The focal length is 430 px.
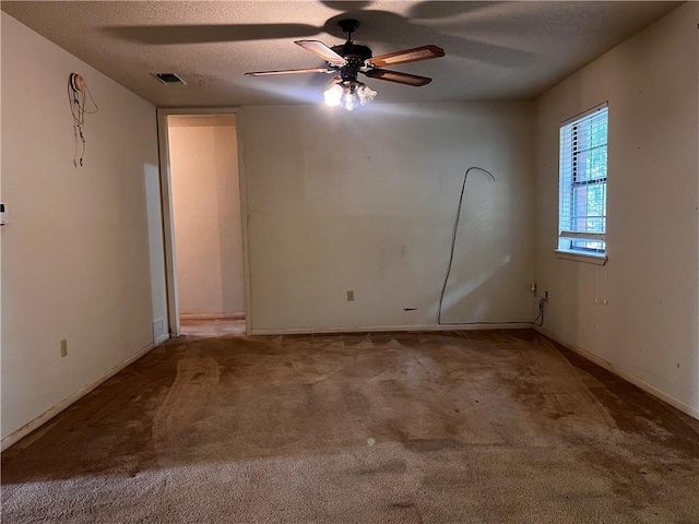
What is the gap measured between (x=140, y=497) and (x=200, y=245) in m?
4.02

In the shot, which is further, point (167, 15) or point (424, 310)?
point (424, 310)

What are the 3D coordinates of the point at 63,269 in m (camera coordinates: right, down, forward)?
(-1.90, 0.05, 2.88)

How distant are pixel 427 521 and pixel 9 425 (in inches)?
89.2

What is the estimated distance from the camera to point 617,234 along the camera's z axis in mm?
3178

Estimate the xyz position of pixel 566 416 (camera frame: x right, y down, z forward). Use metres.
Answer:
(1.28, 0.91, 2.56)

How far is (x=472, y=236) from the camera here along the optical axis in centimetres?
466

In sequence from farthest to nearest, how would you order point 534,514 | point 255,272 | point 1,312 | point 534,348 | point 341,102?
point 255,272, point 534,348, point 341,102, point 1,312, point 534,514

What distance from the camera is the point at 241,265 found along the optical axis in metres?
5.66

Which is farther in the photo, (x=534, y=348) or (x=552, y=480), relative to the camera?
(x=534, y=348)

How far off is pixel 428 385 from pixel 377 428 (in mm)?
754

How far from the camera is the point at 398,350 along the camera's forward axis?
3.97 m

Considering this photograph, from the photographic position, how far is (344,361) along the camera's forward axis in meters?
3.70

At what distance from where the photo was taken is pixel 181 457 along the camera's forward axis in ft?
7.20

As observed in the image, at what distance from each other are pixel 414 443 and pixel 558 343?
2.42m

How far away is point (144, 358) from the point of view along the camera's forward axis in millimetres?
3906

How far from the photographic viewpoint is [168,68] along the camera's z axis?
3.35 meters

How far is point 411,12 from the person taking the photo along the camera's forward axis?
2.51 meters

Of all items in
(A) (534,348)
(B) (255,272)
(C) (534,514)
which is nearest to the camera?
(C) (534,514)

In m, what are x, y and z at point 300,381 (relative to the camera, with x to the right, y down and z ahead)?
(-0.37, 0.90, 3.25)

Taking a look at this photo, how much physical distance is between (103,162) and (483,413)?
10.9 feet

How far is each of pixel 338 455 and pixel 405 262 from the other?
276 cm

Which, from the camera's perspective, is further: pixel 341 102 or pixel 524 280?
pixel 524 280
